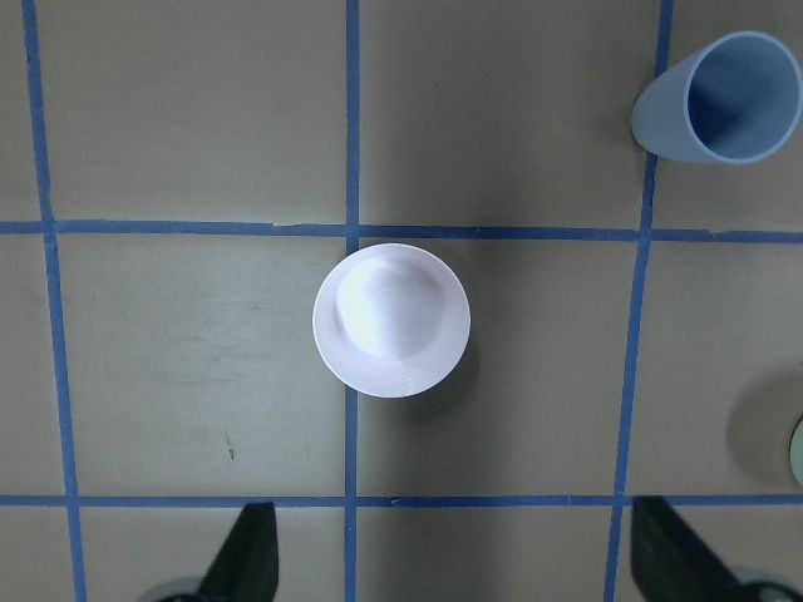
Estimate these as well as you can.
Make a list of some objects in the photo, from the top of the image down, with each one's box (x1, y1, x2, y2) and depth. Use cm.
1. blue cup: [631, 31, 803, 164], 41.6 cm
2. white bowl: [312, 243, 471, 398], 48.4 cm

